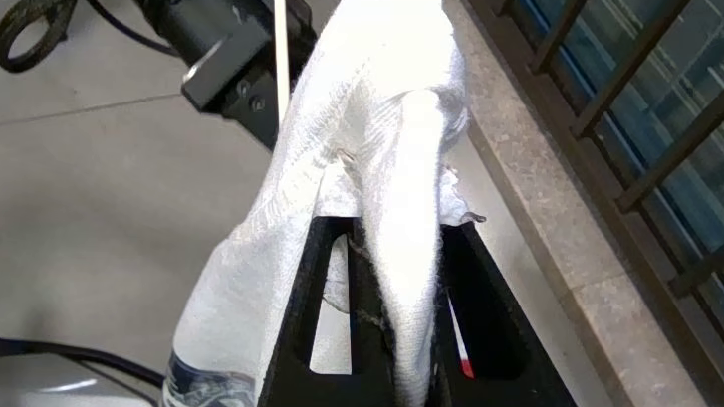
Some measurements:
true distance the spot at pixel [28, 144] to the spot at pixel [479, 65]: 84.4 cm
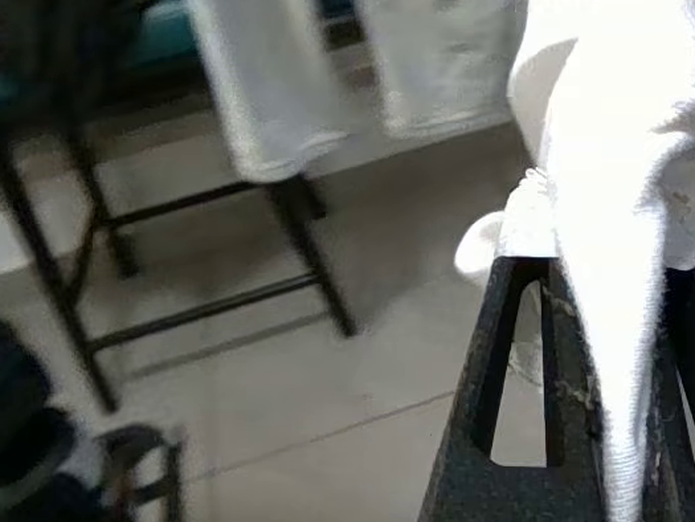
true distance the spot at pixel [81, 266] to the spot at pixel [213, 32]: 70.4 cm
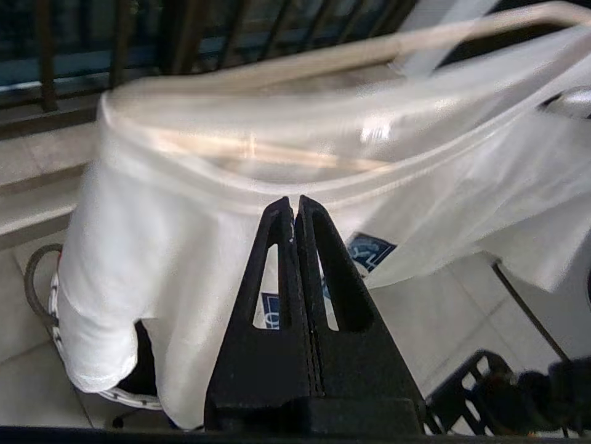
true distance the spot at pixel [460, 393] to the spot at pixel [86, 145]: 83.6 cm
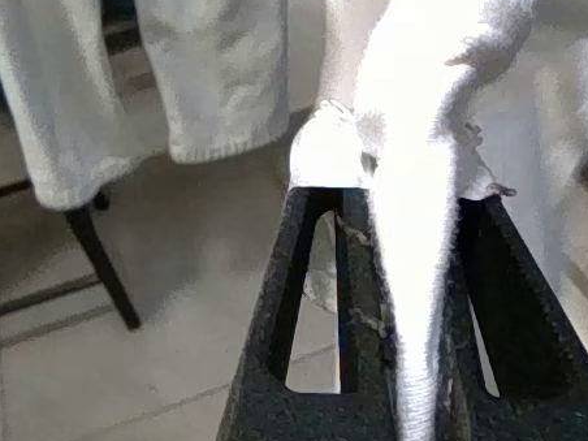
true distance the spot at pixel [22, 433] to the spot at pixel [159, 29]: 74.9 cm
